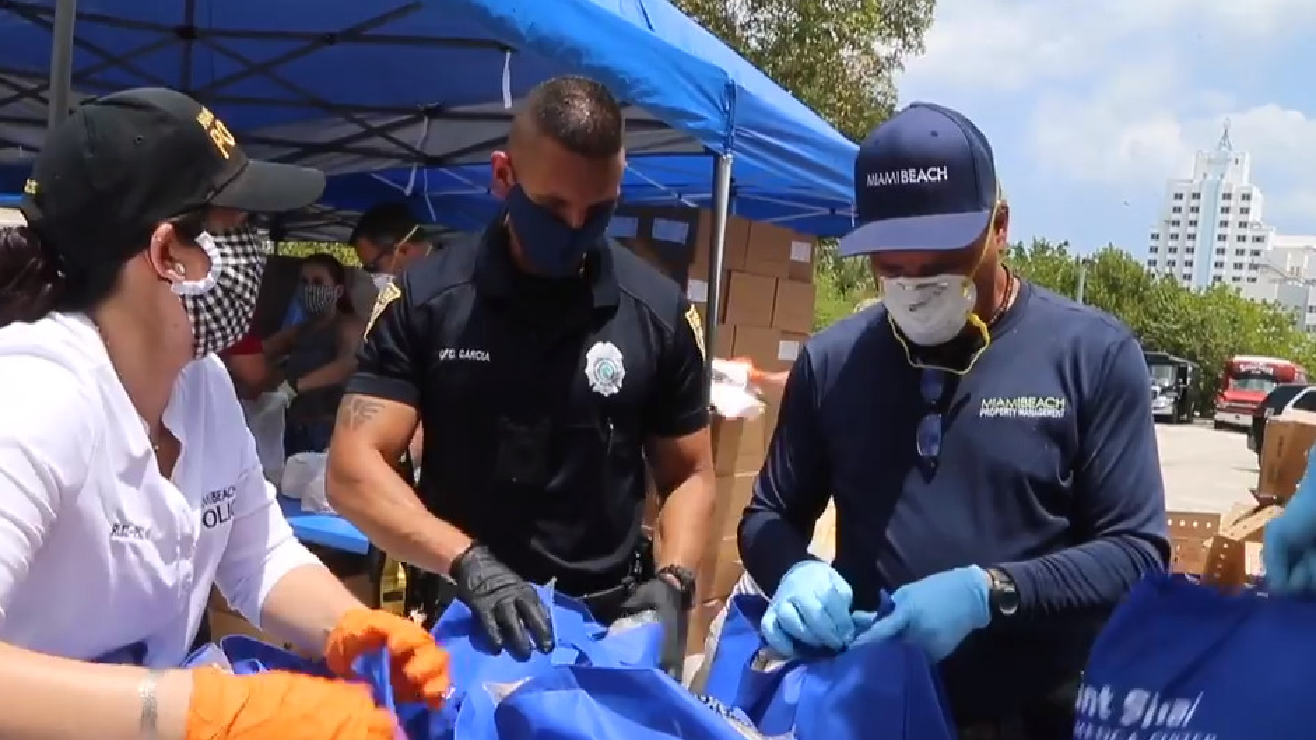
I'd like to know the width of the black baseball cap at pixel (147, 175).
(A) 33 cm (B) 15 cm
Answer: B
how long is the black baseball cap at pixel (147, 175)
(A) 29 cm (B) 50 cm
Answer: A
